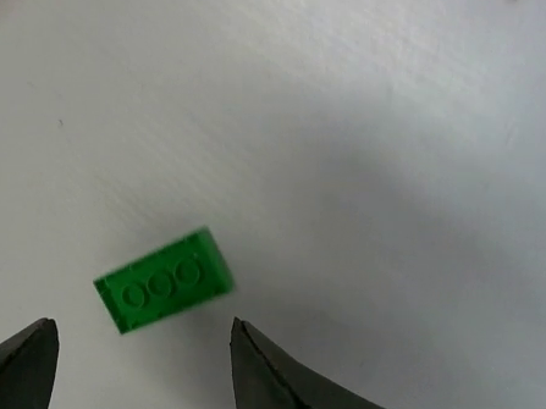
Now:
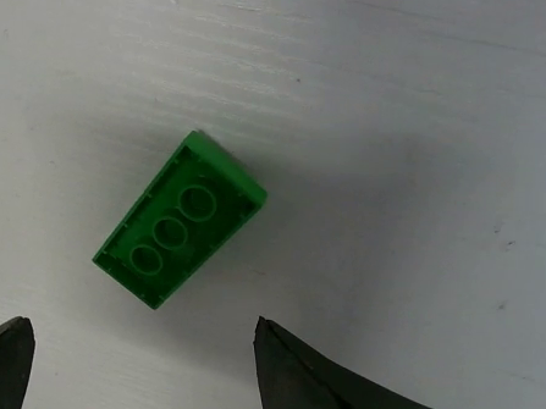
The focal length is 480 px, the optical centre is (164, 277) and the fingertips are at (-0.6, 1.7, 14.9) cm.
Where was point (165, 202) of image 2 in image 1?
[165, 263]
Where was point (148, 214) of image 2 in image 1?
[149, 266]
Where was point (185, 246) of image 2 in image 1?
[165, 298]
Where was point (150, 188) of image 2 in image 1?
[159, 250]
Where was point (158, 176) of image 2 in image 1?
[168, 244]
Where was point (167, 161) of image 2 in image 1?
[179, 238]
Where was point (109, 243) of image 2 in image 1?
[110, 275]
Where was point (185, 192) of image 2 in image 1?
[181, 262]
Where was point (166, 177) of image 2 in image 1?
[173, 247]
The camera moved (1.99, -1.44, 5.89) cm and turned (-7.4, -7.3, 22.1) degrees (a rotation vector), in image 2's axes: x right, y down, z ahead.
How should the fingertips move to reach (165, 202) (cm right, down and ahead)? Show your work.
In image 1: (165, 263)
Lens distortion: small
Corrected for the turn = (165, 263) rotated by (7.4, 7.3, -22.1) degrees = (208, 190)
Disparity in x = 208 − 165 = 43 px
Pixels from centre = 208 − 164 = 44 px
Depth = (focal length × move right − pixels from centre × move ahead) ÷ disparity = (480 × 1.99 − 44 × 5.89) ÷ 43 = (955.2 − 259.16) ÷ 43 = 696.04 ÷ 43 = 16.2 cm
Right of the camera = (x − centre x) × depth ÷ focal length = (165 − 164) × 16.2 ÷ 480 = 0.0 cm
Down from the camera = (y − centre y) × depth ÷ focal length = (202 − 277) × 16.2 ÷ 480 = -2.5 cm
Offset = (right, down, depth) − fingertips = (0.0, -2.5, 16.2) − (-0.6, 1.7, 14.9) = (0.6, -4.2, 1.3) cm
Between the fingers? no
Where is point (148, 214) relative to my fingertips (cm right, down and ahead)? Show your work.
In image 1: (149, 266)
Lens distortion: small
Corrected for the turn = (149, 266) rotated by (7.4, 7.3, -22.1) degrees = (194, 200)
Disparity in x = 194 − 148 = 46 px
Pixels from centre = 194 − 164 = 30 px
Depth = (focal length × move right − pixels from centre × move ahead) ÷ disparity = (480 × 1.99 − 30 × 5.89) ÷ 46 = (955.2 − 176.7) ÷ 46 = 778.5 ÷ 46 = 16.9 cm
Right of the camera = (x − centre x) × depth ÷ focal length = (148 − 164) × 16.9 ÷ 480 = -0.6 cm
Down from the camera = (y − centre y) × depth ÷ focal length = (214 − 277) × 16.9 ÷ 480 = -2.2 cm
Offset = (right, down, depth) − fingertips = (-0.6, -2.2, 16.9) − (-0.6, 1.7, 14.9) = (0.0, -3.9, 2.0) cm
Between the fingers? no
